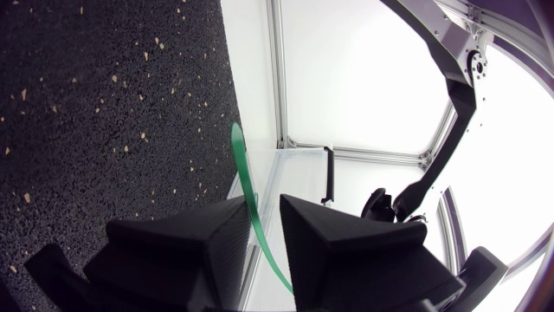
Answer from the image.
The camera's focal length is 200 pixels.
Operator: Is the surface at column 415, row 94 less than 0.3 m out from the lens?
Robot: No
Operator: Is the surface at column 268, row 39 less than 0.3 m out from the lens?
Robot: No
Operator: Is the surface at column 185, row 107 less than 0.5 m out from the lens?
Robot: Yes
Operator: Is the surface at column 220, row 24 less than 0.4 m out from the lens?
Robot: Yes
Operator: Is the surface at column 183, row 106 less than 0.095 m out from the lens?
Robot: No
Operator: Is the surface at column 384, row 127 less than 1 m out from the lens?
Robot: Yes
